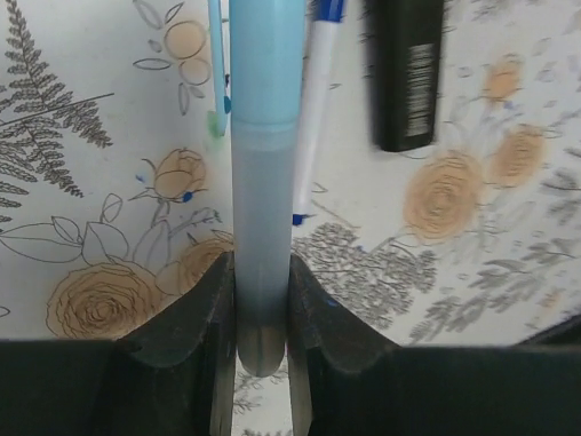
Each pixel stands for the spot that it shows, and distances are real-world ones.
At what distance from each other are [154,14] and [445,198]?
14.0cm

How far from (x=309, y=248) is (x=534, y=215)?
12.3 centimetres

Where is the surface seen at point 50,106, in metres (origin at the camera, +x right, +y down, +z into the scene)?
(-0.072, -0.033, 0.130)

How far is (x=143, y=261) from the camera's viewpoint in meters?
0.158

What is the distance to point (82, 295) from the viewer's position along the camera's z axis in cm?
15.4

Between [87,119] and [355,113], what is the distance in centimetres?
9.4

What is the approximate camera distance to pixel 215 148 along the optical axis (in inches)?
6.05

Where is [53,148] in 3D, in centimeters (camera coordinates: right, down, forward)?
(-7.3, -2.2, 13.4)

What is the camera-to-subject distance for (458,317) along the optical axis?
0.766 feet

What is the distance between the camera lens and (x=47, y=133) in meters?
0.132

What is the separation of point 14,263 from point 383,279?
0.483 feet

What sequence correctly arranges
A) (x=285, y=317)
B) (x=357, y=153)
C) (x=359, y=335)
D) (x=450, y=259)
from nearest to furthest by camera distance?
(x=359, y=335) < (x=285, y=317) < (x=357, y=153) < (x=450, y=259)

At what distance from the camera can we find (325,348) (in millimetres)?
74

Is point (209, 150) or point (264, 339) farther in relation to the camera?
point (209, 150)

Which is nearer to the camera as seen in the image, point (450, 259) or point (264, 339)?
point (264, 339)

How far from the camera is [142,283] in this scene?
16.1cm

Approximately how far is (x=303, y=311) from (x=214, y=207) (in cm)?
7.6

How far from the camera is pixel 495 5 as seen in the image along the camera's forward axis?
17.6 centimetres

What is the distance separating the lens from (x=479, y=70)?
0.605ft

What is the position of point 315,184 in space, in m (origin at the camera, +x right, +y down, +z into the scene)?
(0.009, -0.013, 0.174)

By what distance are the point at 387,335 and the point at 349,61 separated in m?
0.129

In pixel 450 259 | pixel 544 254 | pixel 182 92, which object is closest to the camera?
pixel 182 92
